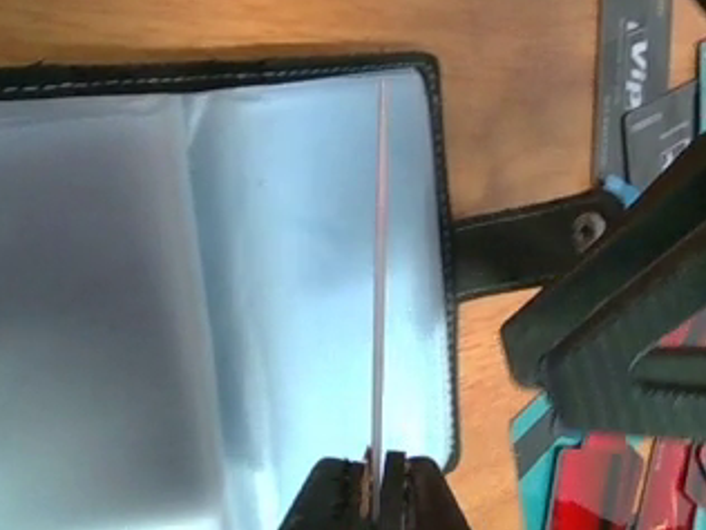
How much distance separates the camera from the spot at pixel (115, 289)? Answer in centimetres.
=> Approx. 13.7 cm
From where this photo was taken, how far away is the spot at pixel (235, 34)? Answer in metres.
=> Approx. 0.165 m
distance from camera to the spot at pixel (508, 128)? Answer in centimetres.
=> Approx. 24.1 cm
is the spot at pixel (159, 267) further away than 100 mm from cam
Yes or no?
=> Yes
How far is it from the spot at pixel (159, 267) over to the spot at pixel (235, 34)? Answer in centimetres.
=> Approx. 5.0 cm
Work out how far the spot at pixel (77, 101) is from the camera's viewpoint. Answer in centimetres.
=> Approx. 13.2 cm
